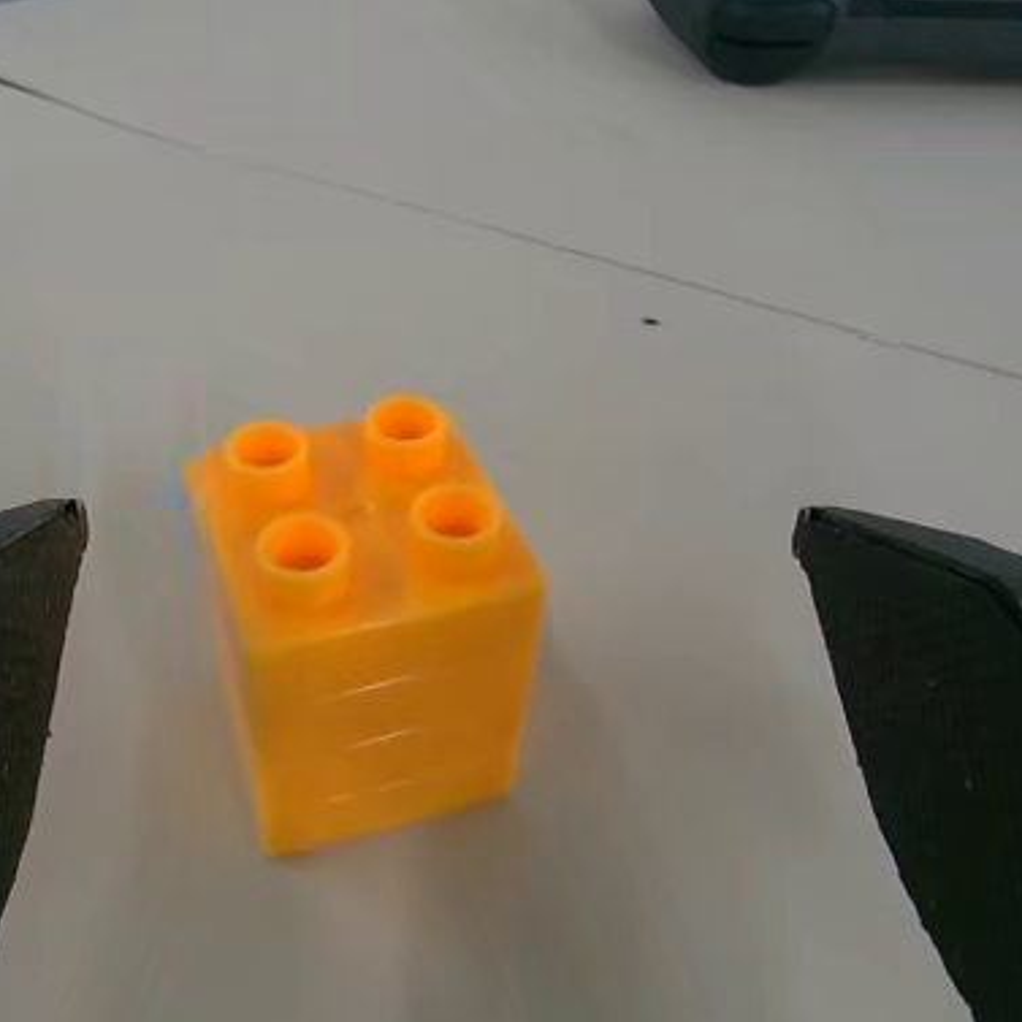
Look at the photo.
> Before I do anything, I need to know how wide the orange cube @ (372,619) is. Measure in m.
0.032 m
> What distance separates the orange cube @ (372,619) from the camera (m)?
0.109 m
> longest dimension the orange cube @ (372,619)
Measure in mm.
50 mm
